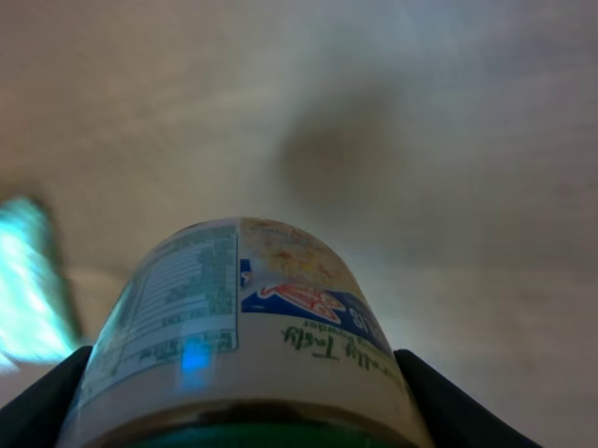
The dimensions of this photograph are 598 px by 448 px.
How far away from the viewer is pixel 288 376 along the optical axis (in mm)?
60

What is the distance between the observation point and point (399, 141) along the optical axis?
0.214m

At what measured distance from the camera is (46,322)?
25.8 centimetres

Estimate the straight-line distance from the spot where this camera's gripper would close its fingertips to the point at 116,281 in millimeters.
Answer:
208

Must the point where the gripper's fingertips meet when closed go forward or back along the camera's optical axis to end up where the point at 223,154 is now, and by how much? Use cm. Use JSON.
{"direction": "forward", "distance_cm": 13.4}

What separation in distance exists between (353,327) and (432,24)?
0.173m

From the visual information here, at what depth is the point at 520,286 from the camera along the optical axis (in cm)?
22.8

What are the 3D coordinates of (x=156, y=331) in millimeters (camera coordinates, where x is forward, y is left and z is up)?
(68, 25, -19)

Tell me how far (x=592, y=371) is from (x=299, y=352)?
0.242 metres

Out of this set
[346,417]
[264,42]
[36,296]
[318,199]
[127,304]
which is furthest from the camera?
[36,296]

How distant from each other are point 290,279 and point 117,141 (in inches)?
7.88

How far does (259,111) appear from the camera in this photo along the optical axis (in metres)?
0.219

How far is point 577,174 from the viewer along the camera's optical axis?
207 millimetres

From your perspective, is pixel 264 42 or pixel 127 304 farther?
pixel 264 42

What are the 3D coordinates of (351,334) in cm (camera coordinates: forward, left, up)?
(7.3, -0.9, -2.0)

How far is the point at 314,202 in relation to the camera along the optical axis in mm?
230

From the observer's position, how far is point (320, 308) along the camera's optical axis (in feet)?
0.245

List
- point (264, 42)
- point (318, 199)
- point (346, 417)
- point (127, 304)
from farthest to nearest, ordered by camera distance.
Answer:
point (318, 199) > point (264, 42) > point (127, 304) > point (346, 417)

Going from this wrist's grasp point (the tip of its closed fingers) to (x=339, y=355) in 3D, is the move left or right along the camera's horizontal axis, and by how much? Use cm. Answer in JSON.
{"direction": "right", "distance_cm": 1.7}

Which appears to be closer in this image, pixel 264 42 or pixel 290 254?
pixel 290 254

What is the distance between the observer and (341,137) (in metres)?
0.217

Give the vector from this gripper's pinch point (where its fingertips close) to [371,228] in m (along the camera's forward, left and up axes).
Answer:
(0.135, -0.050, 0.032)

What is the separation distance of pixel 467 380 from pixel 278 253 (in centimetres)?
21.2

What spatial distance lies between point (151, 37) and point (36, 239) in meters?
0.147

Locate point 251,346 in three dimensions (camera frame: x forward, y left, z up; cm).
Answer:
(6.3, 0.8, -1.9)

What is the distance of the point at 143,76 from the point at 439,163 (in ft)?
0.552
